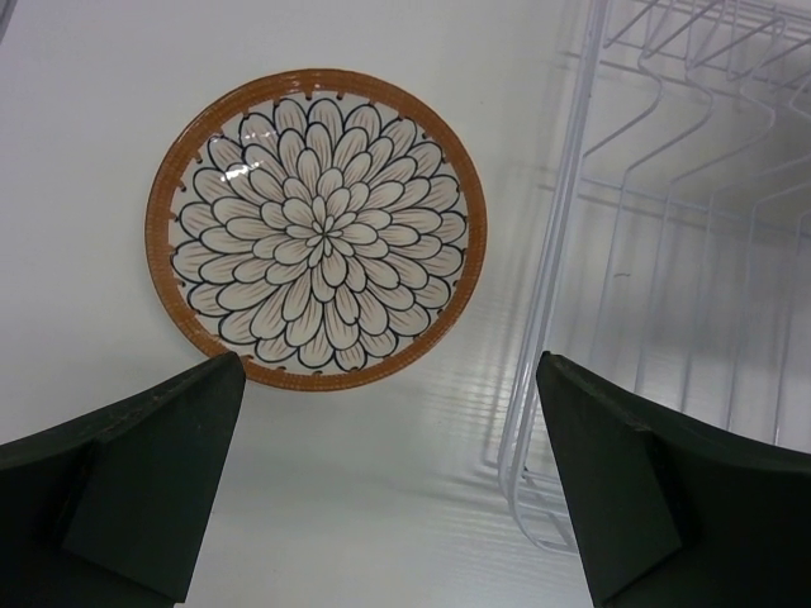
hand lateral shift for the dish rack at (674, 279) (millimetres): right: 191
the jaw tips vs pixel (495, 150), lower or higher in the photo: lower
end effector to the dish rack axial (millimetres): 150
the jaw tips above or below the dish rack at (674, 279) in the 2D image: below
